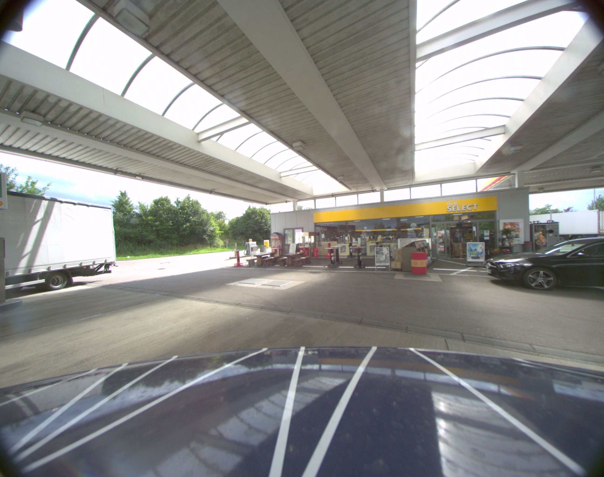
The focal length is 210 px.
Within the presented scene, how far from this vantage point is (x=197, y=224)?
1329 inches

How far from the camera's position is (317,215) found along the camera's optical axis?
17174 mm

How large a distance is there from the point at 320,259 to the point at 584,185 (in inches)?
814

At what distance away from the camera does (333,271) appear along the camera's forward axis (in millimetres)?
11221

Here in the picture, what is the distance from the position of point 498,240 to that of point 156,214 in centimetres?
3554

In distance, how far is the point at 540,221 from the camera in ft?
98.6

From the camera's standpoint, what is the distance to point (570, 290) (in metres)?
5.77

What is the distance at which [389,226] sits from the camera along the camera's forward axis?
22.4 m

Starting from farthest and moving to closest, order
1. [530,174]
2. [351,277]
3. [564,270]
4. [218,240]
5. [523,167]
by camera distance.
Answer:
[218,240], [530,174], [523,167], [351,277], [564,270]

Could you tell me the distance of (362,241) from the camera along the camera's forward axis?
52.2ft

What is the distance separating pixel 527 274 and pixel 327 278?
6.51 metres

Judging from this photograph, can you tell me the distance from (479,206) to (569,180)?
7.86 m

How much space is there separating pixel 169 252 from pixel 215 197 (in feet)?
57.9

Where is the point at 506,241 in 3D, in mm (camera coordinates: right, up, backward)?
(11034, -56, -11485)

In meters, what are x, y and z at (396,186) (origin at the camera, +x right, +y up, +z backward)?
(6.37, 3.66, -14.41)

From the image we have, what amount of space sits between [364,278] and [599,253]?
269 inches

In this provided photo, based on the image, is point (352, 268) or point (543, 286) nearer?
point (543, 286)

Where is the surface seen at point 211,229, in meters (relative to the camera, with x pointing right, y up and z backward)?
(-14.30, 1.80, -33.02)

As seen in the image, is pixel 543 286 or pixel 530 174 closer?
pixel 543 286

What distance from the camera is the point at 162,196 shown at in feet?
99.9

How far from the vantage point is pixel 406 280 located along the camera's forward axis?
27.0 ft

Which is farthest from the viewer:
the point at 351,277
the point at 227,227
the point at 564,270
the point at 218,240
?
the point at 227,227

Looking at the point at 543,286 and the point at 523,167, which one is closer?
the point at 543,286
